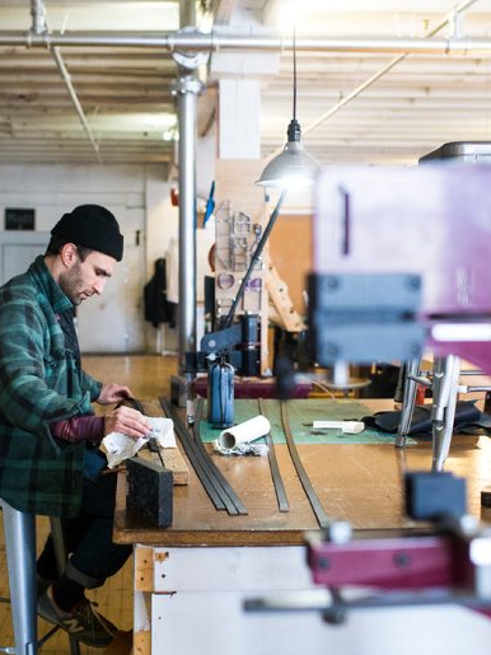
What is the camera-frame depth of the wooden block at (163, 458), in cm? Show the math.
Edges: (144, 449), (188, 485)
Real size across the view ≈ 14.9 cm
Size in the image = sqrt((188 - 144)^2 + (485 - 449)^2) = 57 px
Focal length ≈ 850 px
Distance from the camera = focal length * real size / size in the image = 850 * 14.9 / 57 = 222.2 cm
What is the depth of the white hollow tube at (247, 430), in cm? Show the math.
Edges: (219, 445), (269, 422)
Real size across the view ≈ 17.3 cm
Size in the image = sqrt((269 - 219)^2 + (445 - 422)^2) = 55 px
Distance from the camera = focal length * real size / size in the image = 850 * 17.3 / 55 = 267.4 cm
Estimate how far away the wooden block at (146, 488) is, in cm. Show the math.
Edges: (146, 458), (146, 529)
Real size across the view ≈ 15.0 cm
Size in the image = 529 - 458 = 71 px
Distance from the camera = focal length * real size / size in the image = 850 * 15.0 / 71 = 179.6 cm
